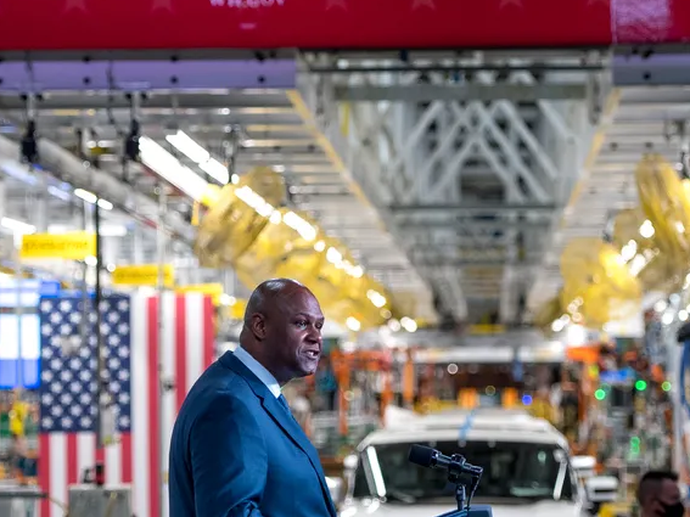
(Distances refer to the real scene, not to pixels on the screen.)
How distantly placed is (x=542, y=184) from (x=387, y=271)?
6348 millimetres

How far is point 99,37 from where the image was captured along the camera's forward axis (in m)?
8.06

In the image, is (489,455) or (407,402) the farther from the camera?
(407,402)

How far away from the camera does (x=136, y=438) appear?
16.2 meters

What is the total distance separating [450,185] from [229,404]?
24404 mm

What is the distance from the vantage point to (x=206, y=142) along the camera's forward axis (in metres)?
14.1

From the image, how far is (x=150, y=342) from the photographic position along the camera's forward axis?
1613 centimetres

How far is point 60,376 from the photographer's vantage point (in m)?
13.7

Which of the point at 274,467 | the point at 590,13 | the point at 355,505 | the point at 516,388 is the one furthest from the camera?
the point at 516,388

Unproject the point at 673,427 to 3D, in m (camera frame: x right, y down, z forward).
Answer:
(4.70, 2.42, 24.68)

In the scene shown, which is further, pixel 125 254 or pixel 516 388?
pixel 516 388

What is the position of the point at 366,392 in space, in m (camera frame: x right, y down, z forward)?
(0.59, 3.60, 46.17)

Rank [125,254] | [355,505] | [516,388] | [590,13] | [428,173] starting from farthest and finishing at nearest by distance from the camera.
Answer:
[516,388], [125,254], [428,173], [355,505], [590,13]

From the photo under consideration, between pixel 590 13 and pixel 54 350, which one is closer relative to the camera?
pixel 590 13

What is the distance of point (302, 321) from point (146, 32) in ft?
13.6

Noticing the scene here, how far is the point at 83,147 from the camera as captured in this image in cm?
1166

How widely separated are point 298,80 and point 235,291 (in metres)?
32.1

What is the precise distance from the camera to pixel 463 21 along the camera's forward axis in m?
7.92

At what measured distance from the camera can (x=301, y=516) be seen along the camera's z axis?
13.3ft

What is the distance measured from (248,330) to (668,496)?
3447 millimetres

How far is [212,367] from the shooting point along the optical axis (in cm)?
419

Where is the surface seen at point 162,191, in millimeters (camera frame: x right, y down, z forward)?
(-1387, -508, 12966)

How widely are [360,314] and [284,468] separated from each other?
758 inches
